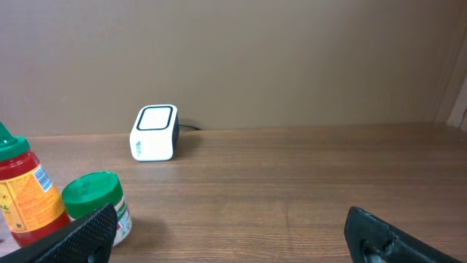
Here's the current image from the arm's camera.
Q1. In an upside-down mirrored copy of this picture, flipped only top to bottom, which half holds the round green-lidded jar near (95, 190): left or right?
A1. left

Q2. After a vertical flip of this frame, where would the round green-lidded jar near (95, 190) appear: right or left?
A2. left

